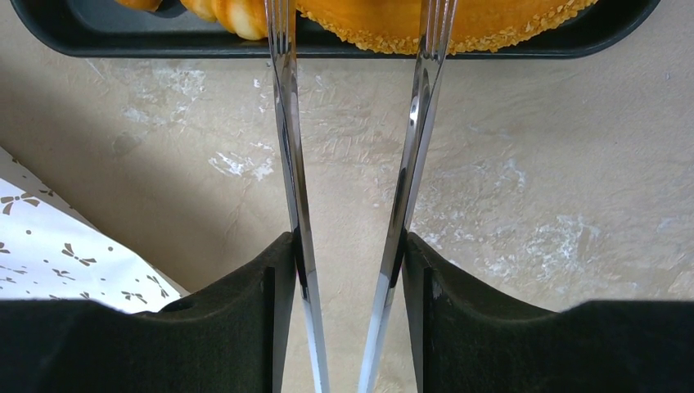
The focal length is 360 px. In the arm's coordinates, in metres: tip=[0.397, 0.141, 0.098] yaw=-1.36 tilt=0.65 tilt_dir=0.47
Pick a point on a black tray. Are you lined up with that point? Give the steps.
Black tray: pixel (85, 28)
Going straight down, the gripper lands at: (375, 192)
Error right in the picture ≈ -0.184 m
Error up in the picture ≈ 0.103 m
Picture right, in the arm's axes = (cos(yaw), sin(yaw)) = (cos(-1.36), sin(-1.36)) = (0.209, -0.978)
Picture up, in the arm's axes = (-sin(yaw), cos(yaw)) = (0.978, 0.209)
Move = error right * picture right + error up * picture up = -0.184 * (0.209, -0.978) + 0.103 * (0.978, 0.209) = (0.062, 0.201) m
Target = tip + move = (0.397, 0.141) + (0.062, 0.201) = (0.459, 0.342) m
Length of the move = sqrt(0.062^2 + 0.201^2) = 0.210 m
Lined up (within 0.02 m)? 0.210 >= 0.02, so no
